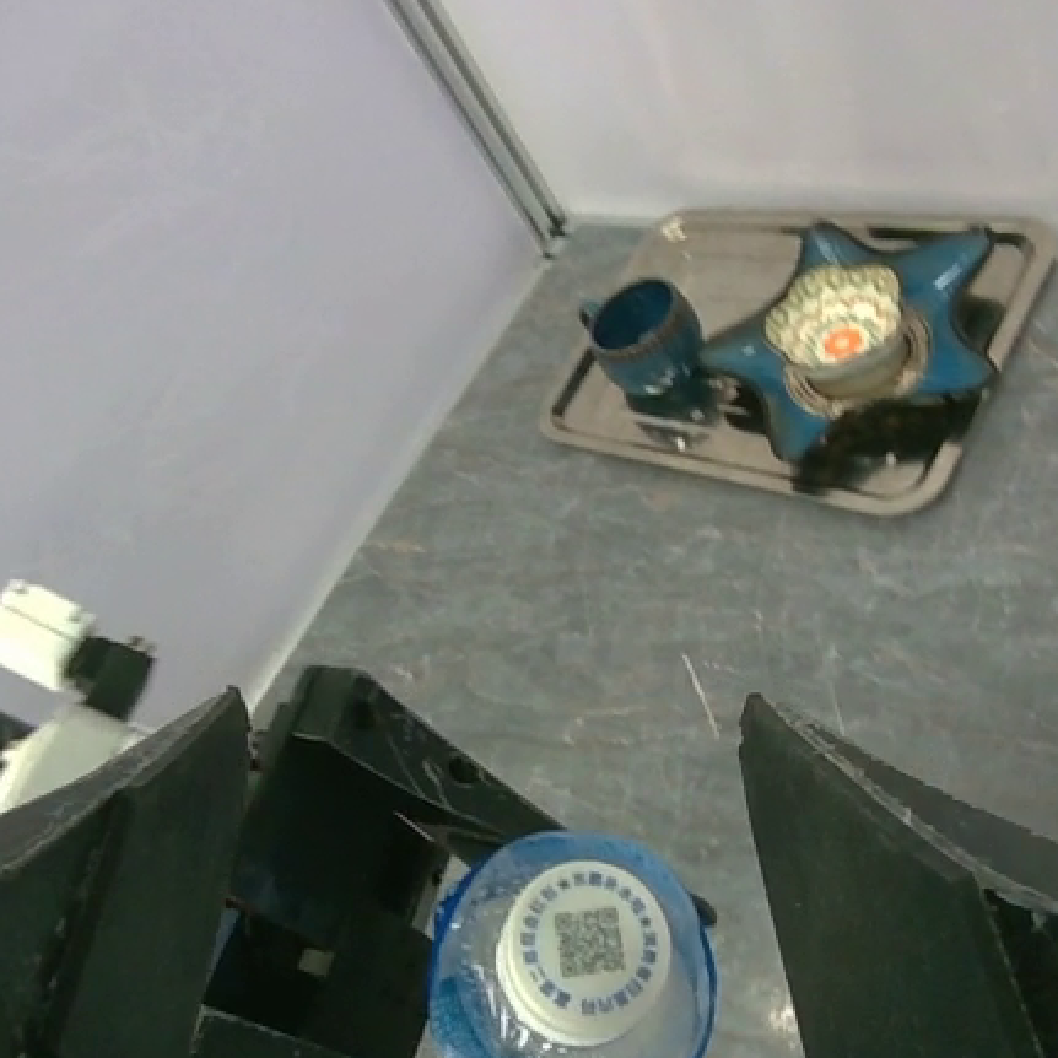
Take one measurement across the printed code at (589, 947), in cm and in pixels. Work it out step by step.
Actual size ≈ 1.1 cm
Edges: (585, 912), (593, 973)
Apparent size = √((593 - 585)² + (973 - 912)²) = 62 px
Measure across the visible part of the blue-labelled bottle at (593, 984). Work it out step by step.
Actual size ≈ 6.1 cm
Edges: (430, 984), (715, 984)
Apparent size = 715 - 430 = 285 px
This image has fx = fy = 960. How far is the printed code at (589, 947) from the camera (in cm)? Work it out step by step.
Depth = focal length × actual size / apparent size = 960 × 1.1 / 62 = 17.0 cm
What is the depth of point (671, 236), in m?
0.867
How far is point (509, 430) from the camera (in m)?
0.863
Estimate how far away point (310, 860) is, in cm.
24.3
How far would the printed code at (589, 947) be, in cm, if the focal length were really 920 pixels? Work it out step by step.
Depth = focal length × actual size / apparent size = 920 × 1.1 / 62 = 16.3 cm
